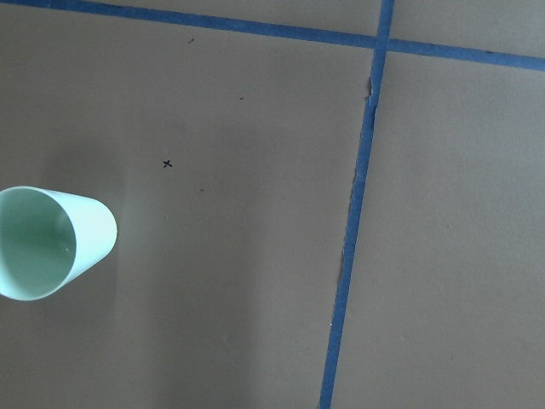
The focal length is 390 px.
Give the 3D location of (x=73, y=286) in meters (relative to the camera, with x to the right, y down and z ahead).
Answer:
(-0.177, 0.074, 0.348)

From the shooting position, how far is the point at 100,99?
13.36 inches

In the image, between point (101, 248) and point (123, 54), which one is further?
point (123, 54)

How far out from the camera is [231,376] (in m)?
0.347

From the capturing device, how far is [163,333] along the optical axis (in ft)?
1.139

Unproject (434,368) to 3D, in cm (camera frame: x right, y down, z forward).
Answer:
(13.9, 14.3, 34.0)

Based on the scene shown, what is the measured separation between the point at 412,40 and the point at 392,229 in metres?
0.159

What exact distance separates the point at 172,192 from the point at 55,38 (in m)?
0.167

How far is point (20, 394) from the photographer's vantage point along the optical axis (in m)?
0.354

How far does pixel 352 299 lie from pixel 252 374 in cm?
11.0

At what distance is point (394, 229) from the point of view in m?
0.336

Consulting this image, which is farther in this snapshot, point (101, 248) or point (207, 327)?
point (207, 327)

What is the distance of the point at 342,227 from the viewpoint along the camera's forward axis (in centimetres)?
33.7

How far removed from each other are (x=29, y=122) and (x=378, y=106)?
0.302 metres

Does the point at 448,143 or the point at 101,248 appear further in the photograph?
the point at 448,143

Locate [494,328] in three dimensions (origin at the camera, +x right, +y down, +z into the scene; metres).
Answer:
(0.189, 0.107, 0.337)

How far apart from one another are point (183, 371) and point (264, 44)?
292 millimetres

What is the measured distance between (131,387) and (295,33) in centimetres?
33.9

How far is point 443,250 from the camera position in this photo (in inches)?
13.19

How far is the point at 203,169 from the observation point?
339 mm

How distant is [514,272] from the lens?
13.15 inches
